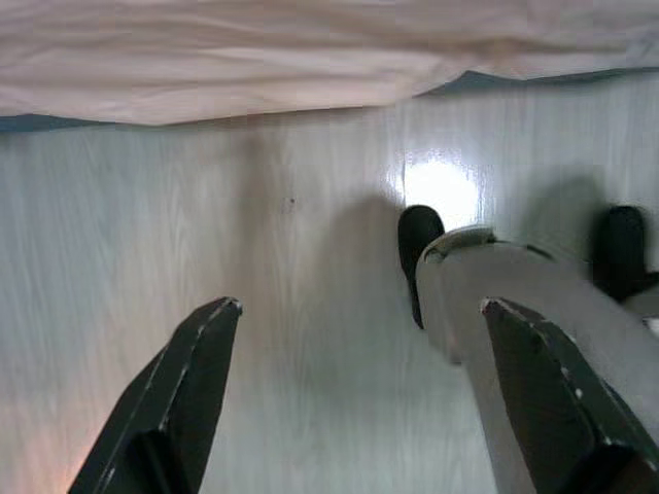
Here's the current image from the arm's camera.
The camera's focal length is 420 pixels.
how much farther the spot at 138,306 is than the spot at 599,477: 0.58 m.
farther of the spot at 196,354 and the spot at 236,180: The spot at 236,180.
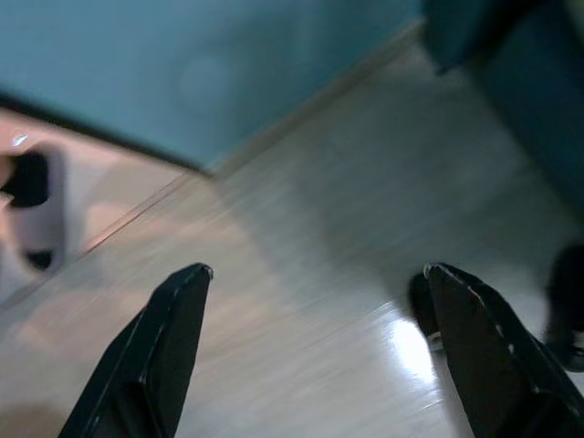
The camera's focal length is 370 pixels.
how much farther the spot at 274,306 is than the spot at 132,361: 0.53 m.
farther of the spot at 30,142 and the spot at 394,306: The spot at 30,142.
